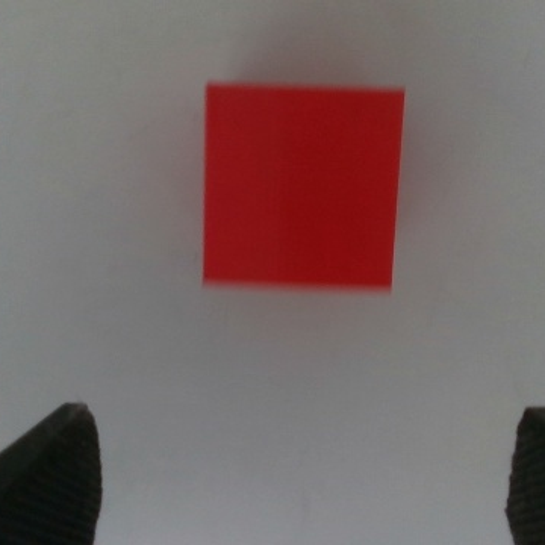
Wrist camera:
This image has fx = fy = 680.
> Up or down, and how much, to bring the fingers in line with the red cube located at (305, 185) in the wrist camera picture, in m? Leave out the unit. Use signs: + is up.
+0.031
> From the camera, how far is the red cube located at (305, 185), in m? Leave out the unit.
0.172
